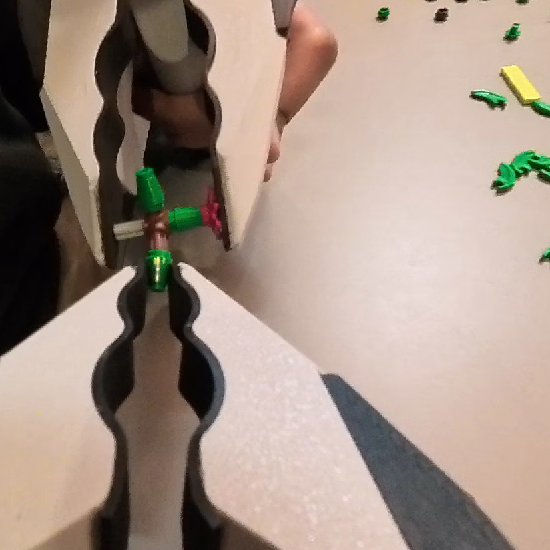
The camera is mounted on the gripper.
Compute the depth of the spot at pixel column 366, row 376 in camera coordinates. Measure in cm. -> 21cm
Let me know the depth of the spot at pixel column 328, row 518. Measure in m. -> 0.07m
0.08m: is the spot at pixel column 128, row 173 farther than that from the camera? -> yes
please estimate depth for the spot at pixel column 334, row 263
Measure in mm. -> 246mm
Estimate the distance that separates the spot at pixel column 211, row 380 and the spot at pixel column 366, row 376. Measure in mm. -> 124mm
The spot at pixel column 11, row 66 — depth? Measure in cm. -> 27cm
